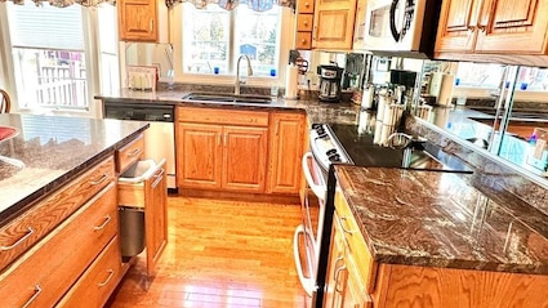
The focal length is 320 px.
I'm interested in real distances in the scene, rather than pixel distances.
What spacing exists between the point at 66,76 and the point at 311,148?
338 centimetres

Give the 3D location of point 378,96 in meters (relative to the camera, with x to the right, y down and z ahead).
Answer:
(0.81, -0.47, 2.56)

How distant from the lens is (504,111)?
1.37 metres

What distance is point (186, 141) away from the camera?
2857 mm

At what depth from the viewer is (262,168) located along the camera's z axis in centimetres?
293

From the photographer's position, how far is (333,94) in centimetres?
308

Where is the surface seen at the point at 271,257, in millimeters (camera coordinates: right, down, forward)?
(-28, 695, 2291)

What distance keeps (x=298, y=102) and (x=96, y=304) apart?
216cm

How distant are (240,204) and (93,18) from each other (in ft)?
8.83

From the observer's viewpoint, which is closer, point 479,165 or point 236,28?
point 479,165

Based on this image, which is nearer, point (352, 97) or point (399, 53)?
point (399, 53)

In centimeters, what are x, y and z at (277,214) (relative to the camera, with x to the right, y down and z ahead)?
(2, 51, 287)

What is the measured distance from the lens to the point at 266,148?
2879mm

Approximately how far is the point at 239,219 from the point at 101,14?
2789 mm

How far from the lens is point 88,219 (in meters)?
1.39

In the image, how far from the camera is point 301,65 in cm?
315

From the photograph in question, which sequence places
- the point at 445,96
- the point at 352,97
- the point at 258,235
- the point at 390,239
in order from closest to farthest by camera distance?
the point at 390,239
the point at 445,96
the point at 258,235
the point at 352,97

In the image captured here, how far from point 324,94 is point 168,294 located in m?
2.12

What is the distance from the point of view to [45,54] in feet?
12.0

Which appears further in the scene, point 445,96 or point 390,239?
point 445,96

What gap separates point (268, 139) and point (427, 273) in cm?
206

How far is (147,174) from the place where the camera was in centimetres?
176

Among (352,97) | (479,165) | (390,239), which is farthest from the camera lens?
(352,97)
